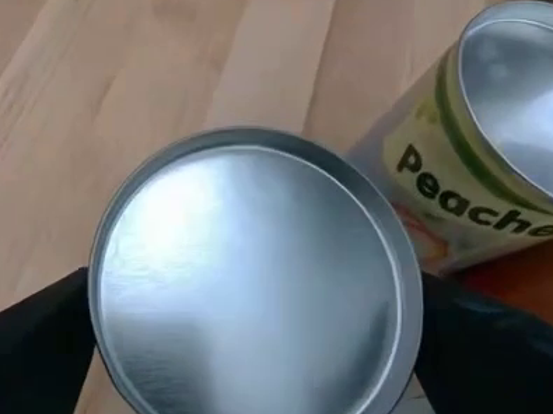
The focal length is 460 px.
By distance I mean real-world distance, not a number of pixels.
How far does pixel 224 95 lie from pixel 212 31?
0.04m

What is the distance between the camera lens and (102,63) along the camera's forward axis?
0.671ft

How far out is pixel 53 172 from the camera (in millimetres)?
179

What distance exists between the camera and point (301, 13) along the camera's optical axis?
0.25 m

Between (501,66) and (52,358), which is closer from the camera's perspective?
(52,358)

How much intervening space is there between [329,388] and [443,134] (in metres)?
0.08

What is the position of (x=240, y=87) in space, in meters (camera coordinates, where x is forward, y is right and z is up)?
(0.223, -0.019, 0.059)

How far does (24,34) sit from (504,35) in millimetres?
194

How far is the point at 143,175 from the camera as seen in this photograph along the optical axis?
0.09 meters

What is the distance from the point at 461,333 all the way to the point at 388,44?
212 mm

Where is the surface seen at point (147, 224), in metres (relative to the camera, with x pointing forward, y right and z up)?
(0.091, -0.027, -0.004)

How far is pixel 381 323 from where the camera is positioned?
96 millimetres

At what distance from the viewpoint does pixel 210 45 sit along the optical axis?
22.7cm

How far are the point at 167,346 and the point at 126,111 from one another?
14.3 centimetres

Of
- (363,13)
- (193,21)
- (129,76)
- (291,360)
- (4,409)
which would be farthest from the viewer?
(363,13)

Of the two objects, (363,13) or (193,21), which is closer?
(193,21)

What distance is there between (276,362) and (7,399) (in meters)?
0.05

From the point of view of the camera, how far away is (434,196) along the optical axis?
141 mm

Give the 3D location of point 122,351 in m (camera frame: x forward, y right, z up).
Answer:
(0.082, -0.029, -0.027)

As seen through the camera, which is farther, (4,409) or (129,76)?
(129,76)

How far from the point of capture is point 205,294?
0.09 metres

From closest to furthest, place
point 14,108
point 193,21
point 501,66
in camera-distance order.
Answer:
1. point 501,66
2. point 14,108
3. point 193,21

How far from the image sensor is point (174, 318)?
0.09 meters
